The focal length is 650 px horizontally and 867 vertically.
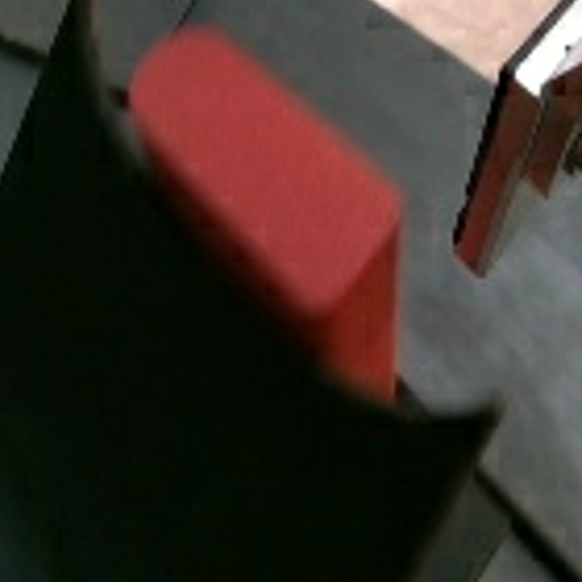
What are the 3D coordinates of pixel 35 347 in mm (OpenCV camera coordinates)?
(-58, 9, 150)

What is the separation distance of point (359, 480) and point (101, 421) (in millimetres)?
59

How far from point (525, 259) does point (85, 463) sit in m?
0.30

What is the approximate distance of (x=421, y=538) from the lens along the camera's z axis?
10.2 cm

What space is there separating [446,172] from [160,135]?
0.31m

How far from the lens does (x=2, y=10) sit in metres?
0.36

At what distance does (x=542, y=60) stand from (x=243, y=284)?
0.190 feet

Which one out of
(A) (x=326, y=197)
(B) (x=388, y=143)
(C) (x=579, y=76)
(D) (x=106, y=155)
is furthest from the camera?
(B) (x=388, y=143)

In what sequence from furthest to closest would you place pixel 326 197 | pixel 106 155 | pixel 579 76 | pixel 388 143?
pixel 388 143 → pixel 106 155 → pixel 326 197 → pixel 579 76

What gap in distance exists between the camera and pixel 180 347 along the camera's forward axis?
0.13m

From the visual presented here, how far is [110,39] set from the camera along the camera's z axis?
1.408 ft

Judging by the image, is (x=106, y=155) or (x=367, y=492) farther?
(x=106, y=155)

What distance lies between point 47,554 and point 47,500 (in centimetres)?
1.0

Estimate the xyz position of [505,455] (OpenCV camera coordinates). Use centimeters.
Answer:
(10.3, 5.9, 32.1)

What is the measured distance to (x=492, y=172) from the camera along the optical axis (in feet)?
0.36

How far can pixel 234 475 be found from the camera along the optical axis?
0.12 m

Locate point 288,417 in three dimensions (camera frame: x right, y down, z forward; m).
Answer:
(0.000, 0.016, 0.115)

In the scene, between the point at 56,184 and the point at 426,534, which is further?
the point at 56,184

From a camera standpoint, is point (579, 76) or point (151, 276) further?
point (151, 276)

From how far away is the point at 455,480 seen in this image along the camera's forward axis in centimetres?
10.0

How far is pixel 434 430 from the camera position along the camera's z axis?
0.10m

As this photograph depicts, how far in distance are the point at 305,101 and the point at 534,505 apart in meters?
0.24

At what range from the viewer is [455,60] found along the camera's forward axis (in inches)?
18.57
